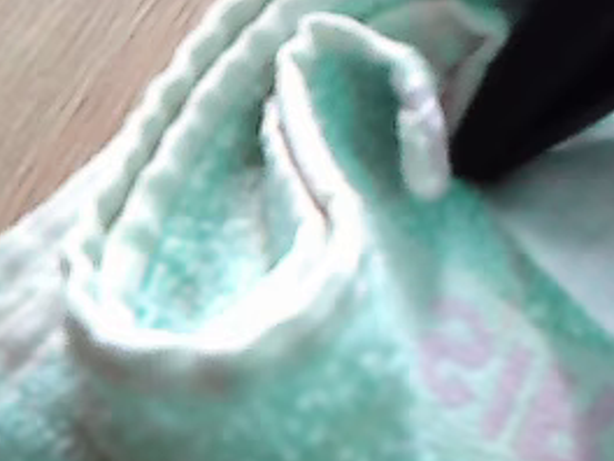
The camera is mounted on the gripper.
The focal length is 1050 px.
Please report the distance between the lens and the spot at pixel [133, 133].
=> 12.6 cm
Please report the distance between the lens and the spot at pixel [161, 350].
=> 9.6 cm
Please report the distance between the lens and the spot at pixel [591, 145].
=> 14.9 cm
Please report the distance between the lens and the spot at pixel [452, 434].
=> 12.5 cm
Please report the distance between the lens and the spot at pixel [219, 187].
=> 12.4 cm
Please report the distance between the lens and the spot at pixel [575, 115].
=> 14.3 cm
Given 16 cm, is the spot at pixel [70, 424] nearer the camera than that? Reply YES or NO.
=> YES
